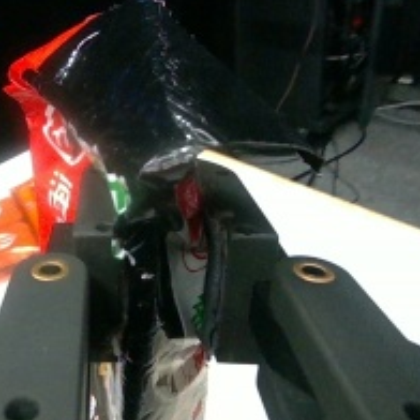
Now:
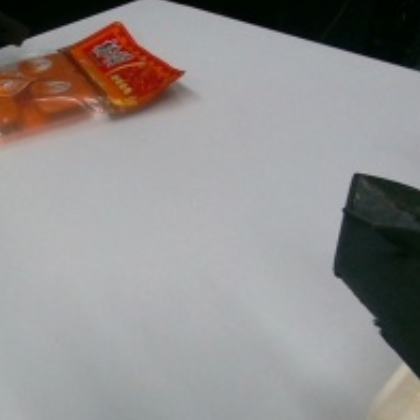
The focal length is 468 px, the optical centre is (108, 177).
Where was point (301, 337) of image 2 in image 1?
out of view
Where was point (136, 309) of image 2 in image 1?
out of view
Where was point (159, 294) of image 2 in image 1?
out of view
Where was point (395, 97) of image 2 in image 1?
[300, 233]
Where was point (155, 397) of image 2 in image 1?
out of view
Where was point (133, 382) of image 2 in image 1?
out of view
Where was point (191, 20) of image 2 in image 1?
hidden
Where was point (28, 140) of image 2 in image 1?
out of view
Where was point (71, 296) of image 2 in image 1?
out of view
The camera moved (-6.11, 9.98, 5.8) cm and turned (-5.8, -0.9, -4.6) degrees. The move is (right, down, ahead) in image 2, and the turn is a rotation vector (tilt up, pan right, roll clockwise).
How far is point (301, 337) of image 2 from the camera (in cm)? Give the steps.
Match in image 1: out of view, so can't triangulate
Depth by eye ~ 24.9 cm
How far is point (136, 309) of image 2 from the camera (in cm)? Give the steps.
Match in image 1: out of view, so can't triangulate
Depth by eye ~ 27.5 cm
